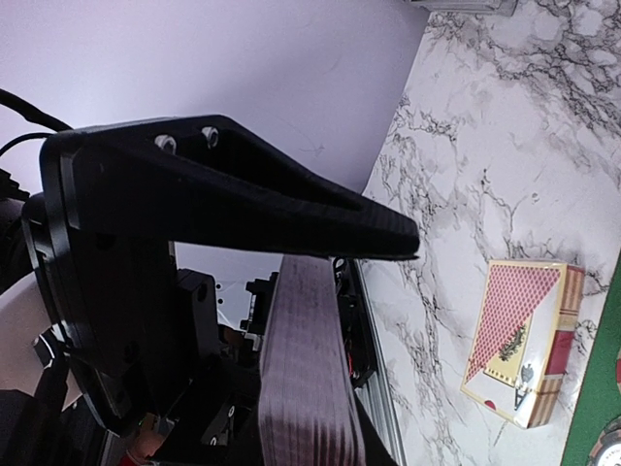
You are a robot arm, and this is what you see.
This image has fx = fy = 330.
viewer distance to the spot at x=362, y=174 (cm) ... 57
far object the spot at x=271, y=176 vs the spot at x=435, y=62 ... spot at x=435, y=62
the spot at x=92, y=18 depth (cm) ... 37
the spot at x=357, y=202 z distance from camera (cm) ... 8
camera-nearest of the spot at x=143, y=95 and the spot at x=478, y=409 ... spot at x=478, y=409
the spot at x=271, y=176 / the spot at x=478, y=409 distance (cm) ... 21
